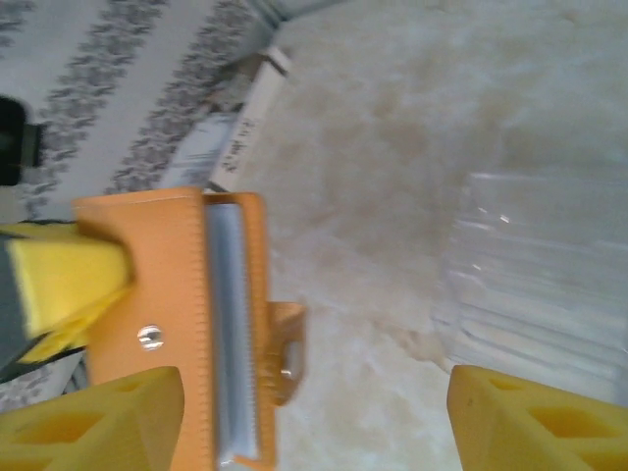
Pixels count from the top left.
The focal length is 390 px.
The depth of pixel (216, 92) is 678mm.
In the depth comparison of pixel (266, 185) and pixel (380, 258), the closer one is pixel (380, 258).
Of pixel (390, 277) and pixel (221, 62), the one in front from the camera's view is pixel (390, 277).
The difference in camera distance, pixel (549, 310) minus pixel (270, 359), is 112mm.
